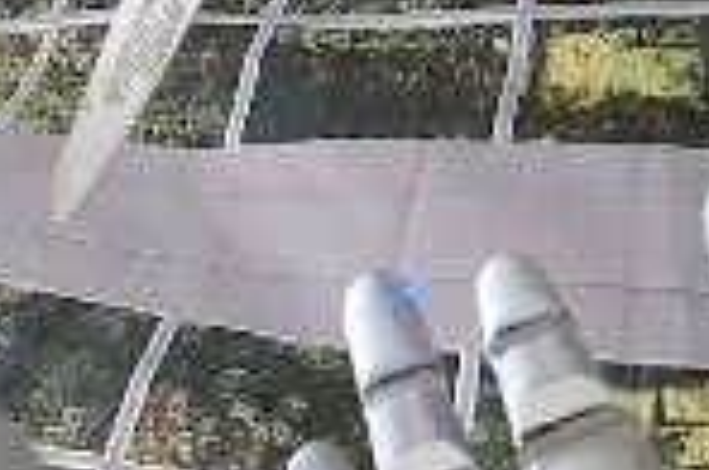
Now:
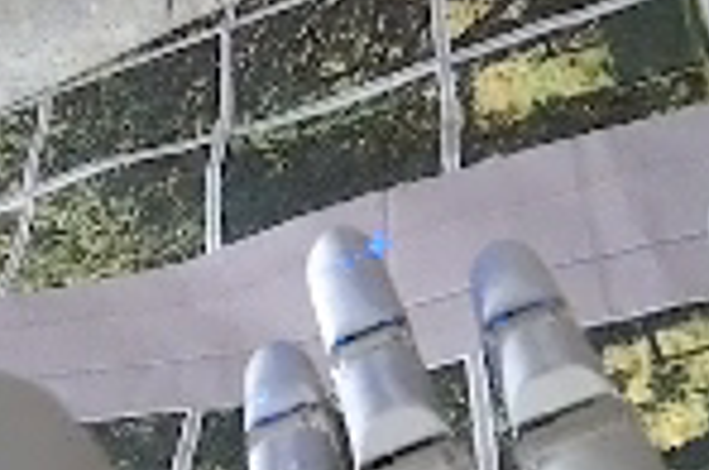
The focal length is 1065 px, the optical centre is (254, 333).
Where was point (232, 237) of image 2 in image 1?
[253, 138]
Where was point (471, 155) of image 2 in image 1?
[525, 131]
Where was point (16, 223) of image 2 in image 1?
[35, 48]
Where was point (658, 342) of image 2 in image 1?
[665, 401]
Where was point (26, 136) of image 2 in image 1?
out of view
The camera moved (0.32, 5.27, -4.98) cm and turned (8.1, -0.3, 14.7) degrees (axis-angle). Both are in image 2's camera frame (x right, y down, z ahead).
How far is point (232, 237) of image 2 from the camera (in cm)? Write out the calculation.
In image 1: (253, 138)
Lens distortion: small, but non-square pixels can throw off triangulation
Estimated depth ≈ 84.3 cm
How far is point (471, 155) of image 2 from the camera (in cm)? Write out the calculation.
In image 1: (525, 131)
Lens distortion: small, but non-square pixels can throw off triangulation
Estimated depth ≈ 78.4 cm
